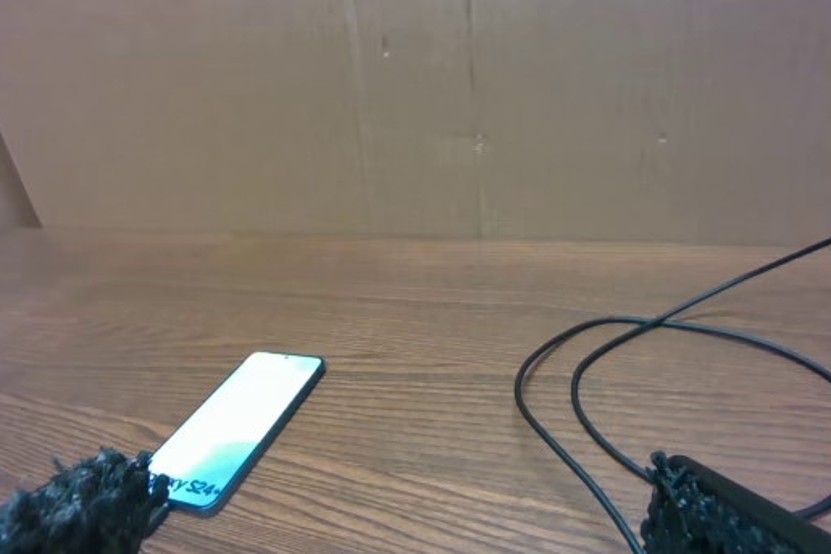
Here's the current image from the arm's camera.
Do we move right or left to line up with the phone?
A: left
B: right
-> A
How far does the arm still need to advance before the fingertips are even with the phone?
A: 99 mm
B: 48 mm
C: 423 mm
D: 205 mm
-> D
